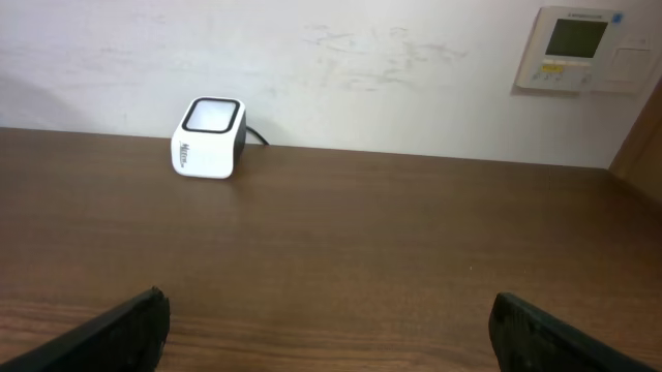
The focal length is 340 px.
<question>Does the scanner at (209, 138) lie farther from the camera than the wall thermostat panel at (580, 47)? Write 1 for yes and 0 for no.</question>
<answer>0</answer>
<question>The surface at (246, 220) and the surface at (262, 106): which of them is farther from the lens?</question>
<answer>the surface at (262, 106)</answer>
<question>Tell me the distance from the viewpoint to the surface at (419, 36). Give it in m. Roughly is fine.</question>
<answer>0.54 metres</answer>
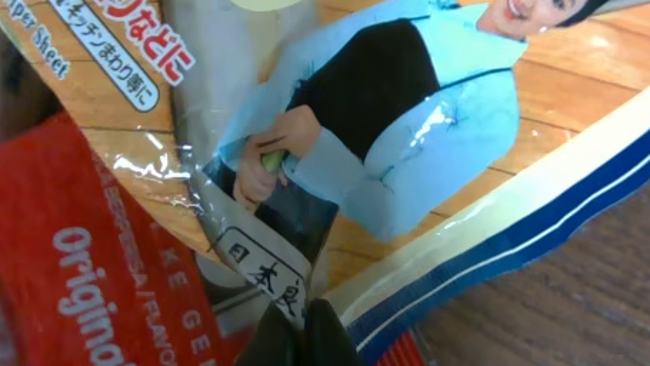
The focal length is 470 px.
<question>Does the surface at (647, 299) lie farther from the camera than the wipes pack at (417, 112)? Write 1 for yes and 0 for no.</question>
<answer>1</answer>
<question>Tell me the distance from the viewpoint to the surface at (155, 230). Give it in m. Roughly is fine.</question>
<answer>0.09 metres</answer>
